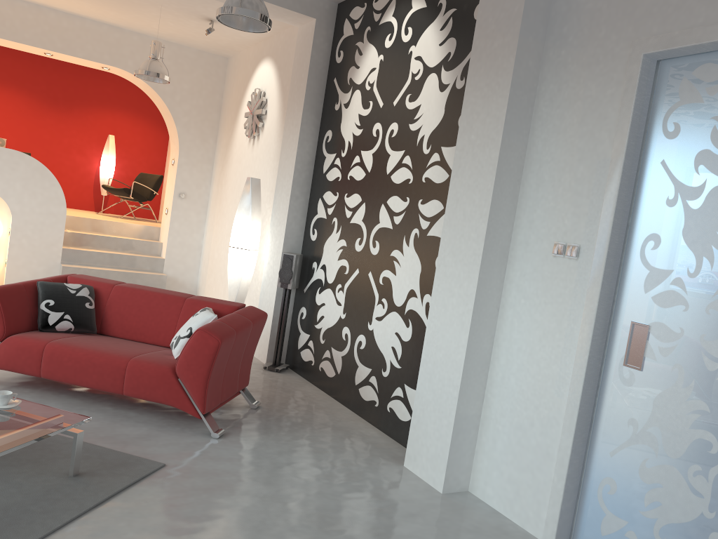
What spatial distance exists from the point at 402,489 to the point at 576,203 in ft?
6.14

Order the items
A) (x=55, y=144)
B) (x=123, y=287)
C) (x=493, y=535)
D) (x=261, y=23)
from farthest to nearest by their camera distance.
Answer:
(x=55, y=144) > (x=123, y=287) > (x=261, y=23) > (x=493, y=535)

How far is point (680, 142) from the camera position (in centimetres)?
287

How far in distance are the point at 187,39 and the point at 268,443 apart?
600 centimetres

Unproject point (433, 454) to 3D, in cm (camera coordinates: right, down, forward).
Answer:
(45, 110, 371)

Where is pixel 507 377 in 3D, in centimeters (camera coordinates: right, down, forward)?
(84, 61, 354)

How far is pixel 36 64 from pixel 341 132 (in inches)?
284

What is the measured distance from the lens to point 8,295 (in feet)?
13.9

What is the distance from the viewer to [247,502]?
3143mm

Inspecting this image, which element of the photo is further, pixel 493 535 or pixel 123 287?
pixel 123 287

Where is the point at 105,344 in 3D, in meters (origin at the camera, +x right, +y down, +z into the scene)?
(-1.73, 0.52, 4.26)

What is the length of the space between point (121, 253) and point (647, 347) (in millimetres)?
7186

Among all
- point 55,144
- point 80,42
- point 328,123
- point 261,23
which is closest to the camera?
point 261,23

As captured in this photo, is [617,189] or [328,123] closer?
[617,189]

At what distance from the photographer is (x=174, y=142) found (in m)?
8.75

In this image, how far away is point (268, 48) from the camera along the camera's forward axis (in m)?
7.36

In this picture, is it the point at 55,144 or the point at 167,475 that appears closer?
the point at 167,475

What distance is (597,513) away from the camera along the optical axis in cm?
305

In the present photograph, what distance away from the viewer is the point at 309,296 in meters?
5.80

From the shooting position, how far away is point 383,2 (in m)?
5.15

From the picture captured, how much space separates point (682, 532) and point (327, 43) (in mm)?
4875

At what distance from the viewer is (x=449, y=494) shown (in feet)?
11.9

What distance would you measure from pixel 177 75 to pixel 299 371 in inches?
189
